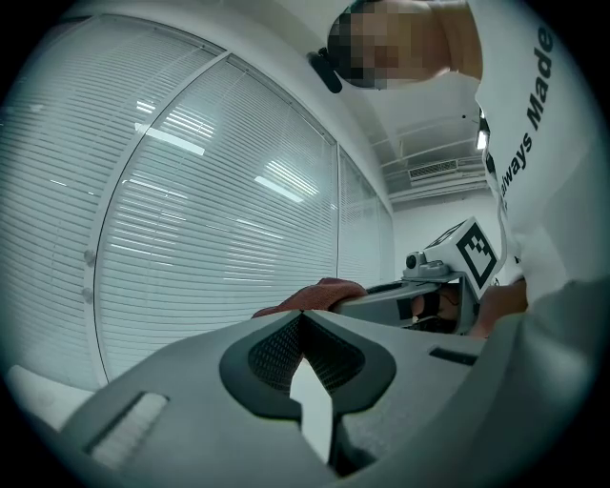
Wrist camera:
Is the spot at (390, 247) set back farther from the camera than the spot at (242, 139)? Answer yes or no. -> Yes
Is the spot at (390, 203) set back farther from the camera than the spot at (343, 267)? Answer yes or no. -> Yes
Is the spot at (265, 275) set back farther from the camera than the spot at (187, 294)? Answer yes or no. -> Yes
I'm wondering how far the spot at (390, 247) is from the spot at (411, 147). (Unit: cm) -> 199.5cm
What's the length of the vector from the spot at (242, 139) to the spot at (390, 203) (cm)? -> 323.5cm
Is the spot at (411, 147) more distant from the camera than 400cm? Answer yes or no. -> No
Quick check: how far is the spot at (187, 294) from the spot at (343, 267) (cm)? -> 92.1cm
